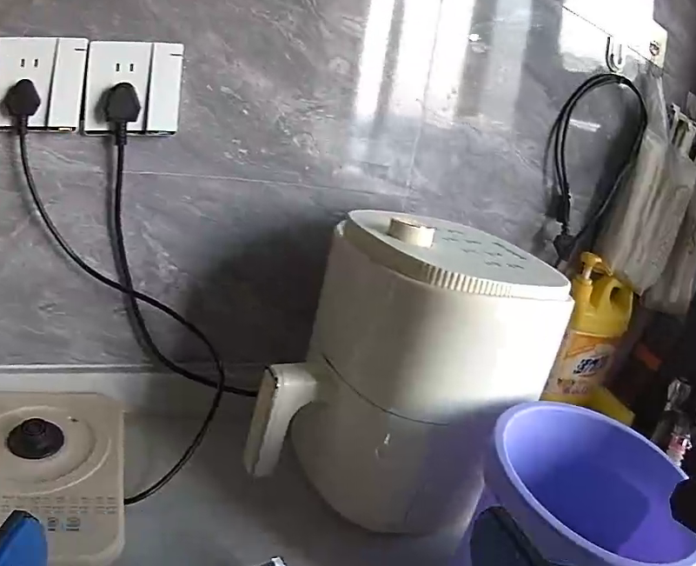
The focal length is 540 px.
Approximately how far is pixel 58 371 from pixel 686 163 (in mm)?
871

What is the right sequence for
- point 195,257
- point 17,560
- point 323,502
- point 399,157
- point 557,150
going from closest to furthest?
point 17,560 < point 323,502 < point 195,257 < point 399,157 < point 557,150

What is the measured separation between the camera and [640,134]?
0.689 metres

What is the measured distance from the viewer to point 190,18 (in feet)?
1.450

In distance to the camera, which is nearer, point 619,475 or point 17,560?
point 17,560

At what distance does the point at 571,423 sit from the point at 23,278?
532 millimetres

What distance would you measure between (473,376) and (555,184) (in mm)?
398

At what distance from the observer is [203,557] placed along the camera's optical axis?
0.385 meters

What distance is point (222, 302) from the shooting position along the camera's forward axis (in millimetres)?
562

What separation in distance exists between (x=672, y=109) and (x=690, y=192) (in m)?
0.128

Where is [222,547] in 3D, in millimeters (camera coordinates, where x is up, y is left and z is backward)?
(-221, 101, -401)

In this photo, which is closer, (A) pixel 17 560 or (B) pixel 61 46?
(A) pixel 17 560

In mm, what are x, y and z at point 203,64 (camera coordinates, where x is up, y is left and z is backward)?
(210, 126, -464)

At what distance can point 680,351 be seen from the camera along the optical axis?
767mm

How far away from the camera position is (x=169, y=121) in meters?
0.461

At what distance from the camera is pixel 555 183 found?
68.8 cm

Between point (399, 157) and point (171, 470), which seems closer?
point (171, 470)

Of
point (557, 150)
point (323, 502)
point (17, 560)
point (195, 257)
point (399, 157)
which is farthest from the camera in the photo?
point (557, 150)

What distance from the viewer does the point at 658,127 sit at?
26.29 inches

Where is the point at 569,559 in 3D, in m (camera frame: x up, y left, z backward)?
(-0.154, -0.138, -0.266)

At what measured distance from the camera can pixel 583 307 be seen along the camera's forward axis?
2.277 feet

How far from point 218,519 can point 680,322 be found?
778 millimetres

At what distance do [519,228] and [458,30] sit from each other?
0.881ft
